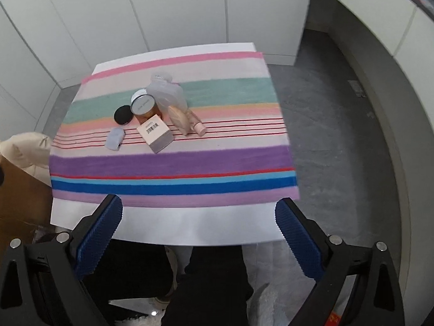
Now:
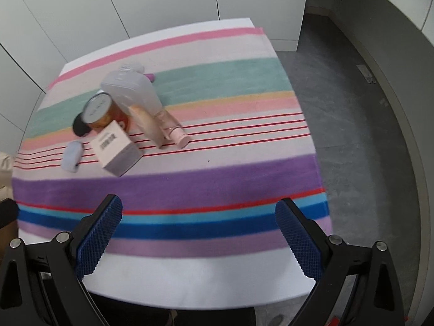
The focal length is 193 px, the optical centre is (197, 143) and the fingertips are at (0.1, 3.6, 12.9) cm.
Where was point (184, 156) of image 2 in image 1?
[202, 142]
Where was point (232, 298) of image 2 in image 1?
[230, 237]
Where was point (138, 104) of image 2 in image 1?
[174, 105]
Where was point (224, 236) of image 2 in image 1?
[227, 192]
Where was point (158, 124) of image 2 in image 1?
[187, 119]
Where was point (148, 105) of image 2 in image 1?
[181, 106]
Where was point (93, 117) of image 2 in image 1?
[141, 111]
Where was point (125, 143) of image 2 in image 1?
[164, 130]
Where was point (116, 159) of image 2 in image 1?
[158, 140]
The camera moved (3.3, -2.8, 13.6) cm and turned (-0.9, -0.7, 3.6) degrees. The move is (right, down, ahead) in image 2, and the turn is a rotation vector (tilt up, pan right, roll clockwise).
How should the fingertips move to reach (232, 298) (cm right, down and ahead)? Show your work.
In image 1: (230, 237)
Lens distortion: too large to triangulate
Estimated depth ≈ 17.1 cm
Right of the camera ≈ 4.2 cm
Down from the camera ≈ 18.4 cm
From the fingertips = (right, down, depth) − fingertips = (4.2, 18.4, 17.1) − (0.1, 3.6, 12.9) = (4.1, 14.8, 4.2) cm
Would the fingertips close on that exact spot? no
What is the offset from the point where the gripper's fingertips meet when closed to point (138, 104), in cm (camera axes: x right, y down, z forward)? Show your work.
In image 1: (174, 105)
Lens distortion: too large to triangulate
Estimated depth ≈ 24.3 cm
Right of the camera ≈ -7.8 cm
Down from the camera ≈ -5.1 cm
From the fingertips = (right, down, depth) − fingertips = (-7.8, -5.1, 24.3) − (0.1, 3.6, 12.9) = (-7.9, -8.7, 11.4) cm
Would the fingertips close on that exact spot? no
